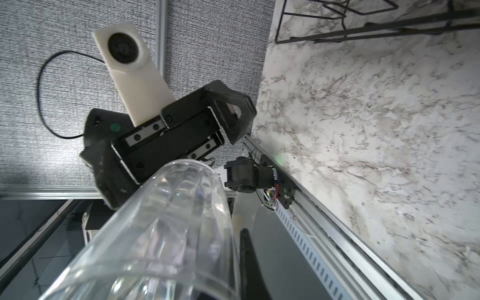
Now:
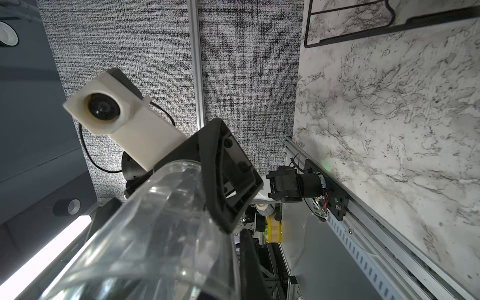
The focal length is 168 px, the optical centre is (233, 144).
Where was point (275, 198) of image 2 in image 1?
[231, 187]
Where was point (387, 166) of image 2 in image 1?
[329, 158]
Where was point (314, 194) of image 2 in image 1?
[266, 185]
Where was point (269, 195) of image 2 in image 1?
[225, 184]
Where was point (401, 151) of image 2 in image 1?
[340, 146]
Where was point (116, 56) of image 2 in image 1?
[52, 2]
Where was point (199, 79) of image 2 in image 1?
[161, 58]
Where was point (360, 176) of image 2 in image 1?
[306, 168]
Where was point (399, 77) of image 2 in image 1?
[345, 85]
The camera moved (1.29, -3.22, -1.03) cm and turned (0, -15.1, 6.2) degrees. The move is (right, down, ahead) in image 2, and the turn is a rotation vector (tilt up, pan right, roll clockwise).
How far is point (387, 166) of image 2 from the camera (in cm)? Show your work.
Same point in image 1: (329, 158)
Lens distortion: small
Without the rotation = (329, 158) rotated by (0, 15.1, -6.2) degrees = (401, 146)
Disparity in y = 146 − 166 = -20 px
Pixels from centre = 146 − 144 = 2 px
Depth = (focal length × move down − pixels from centre × move ahead) ÷ disparity = (168 × (-3.22) − 2 × (-1.03)) ÷ (-20) = (-540.96 − (-2.06)) ÷ (-20) = -538.9 ÷ (-20) = 26.9 cm
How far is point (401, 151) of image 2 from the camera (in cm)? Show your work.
Same point in image 1: (340, 146)
Lens distortion: small
Without the rotation = (340, 146) rotated by (0, 15.1, -6.2) degrees = (416, 129)
Disparity in y = 129 − 151 = -22 px
Pixels from centre = 129 − 144 = -15 px
Depth = (focal length × move down − pixels from centre × move ahead) ÷ disparity = (168 × (-3.22) − (-15) × (-1.03)) ÷ (-22) = (-540.96 − 15.45) ÷ (-22) = -556.41 ÷ (-22) = 25.3 cm
